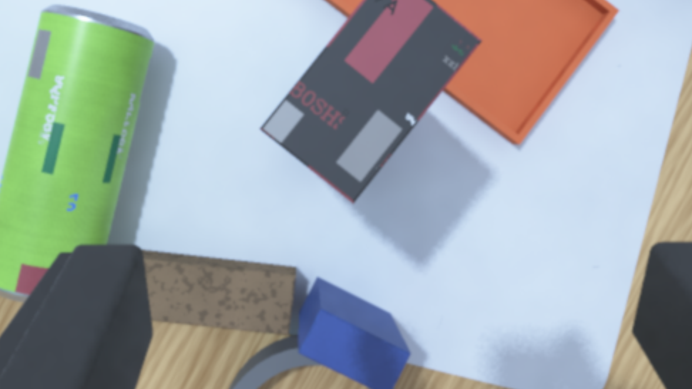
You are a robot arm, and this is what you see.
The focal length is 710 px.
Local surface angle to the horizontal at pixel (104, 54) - 28°
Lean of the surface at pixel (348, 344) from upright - 90°
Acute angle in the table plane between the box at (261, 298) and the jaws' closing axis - 7°
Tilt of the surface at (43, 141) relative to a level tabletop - 9°
